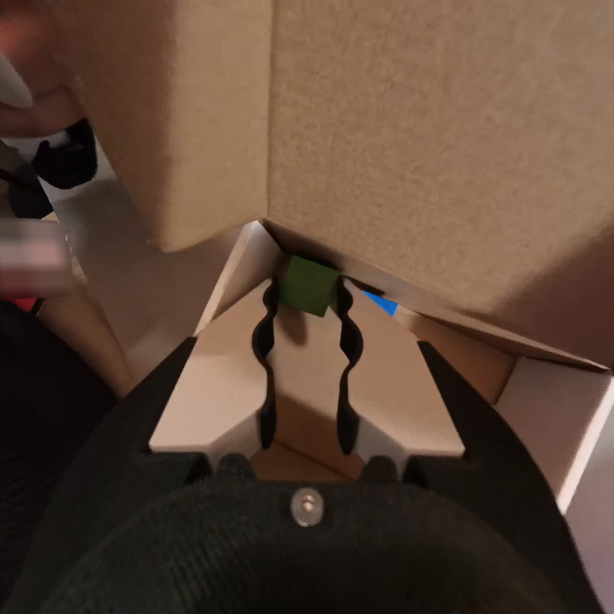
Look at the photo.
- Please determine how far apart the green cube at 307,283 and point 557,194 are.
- 0.095 m.
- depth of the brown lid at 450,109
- 0.064 m.
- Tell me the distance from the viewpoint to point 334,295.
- 0.156 m.
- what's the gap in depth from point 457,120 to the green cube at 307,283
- 0.076 m.
